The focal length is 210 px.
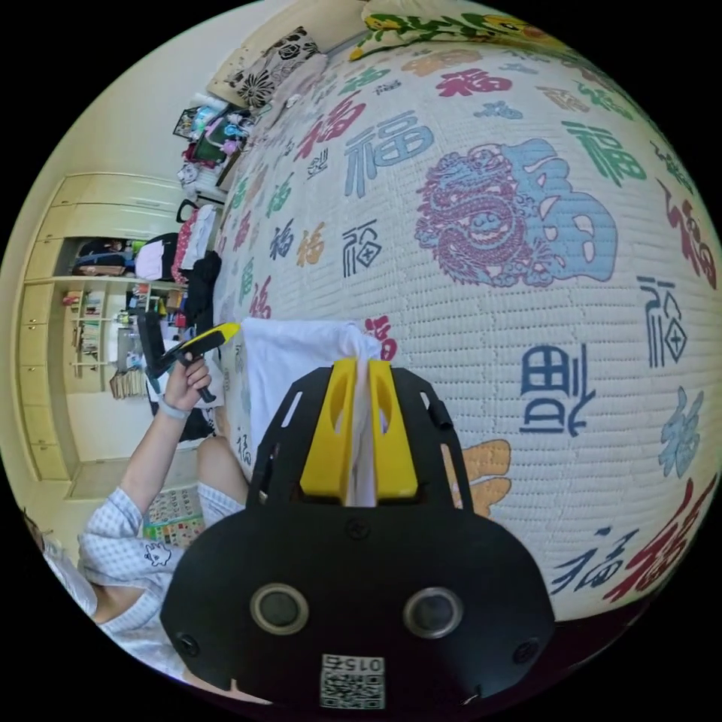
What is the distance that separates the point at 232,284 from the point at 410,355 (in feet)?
1.818

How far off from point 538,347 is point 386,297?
133mm

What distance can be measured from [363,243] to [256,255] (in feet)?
1.006

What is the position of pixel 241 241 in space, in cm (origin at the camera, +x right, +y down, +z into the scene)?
(-33.6, -35.1, 47.2)

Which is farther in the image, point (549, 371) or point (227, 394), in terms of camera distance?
point (227, 394)

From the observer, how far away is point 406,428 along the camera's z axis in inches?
3.06

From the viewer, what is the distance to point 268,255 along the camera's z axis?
0.341m

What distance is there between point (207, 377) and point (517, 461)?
1.559ft

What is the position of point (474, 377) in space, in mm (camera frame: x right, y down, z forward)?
(84, 8, 143)

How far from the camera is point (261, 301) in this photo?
35.3cm

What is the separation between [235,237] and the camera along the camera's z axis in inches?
20.32

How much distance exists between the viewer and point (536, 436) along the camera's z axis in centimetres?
11.4

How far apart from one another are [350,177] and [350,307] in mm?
188

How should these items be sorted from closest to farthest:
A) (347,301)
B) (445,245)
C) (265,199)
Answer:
(445,245)
(347,301)
(265,199)

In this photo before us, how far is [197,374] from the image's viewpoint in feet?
1.080

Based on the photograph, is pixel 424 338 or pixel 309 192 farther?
pixel 309 192

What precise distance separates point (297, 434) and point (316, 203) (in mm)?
325

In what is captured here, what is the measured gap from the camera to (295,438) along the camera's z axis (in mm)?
73

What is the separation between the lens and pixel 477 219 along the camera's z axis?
0.131m

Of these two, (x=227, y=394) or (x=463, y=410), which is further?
(x=227, y=394)

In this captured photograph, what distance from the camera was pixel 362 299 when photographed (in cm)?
20.6

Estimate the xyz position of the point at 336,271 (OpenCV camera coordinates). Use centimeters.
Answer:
(-2.8, -11.0, 22.8)

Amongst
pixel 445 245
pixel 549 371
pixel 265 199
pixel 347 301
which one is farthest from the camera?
pixel 265 199
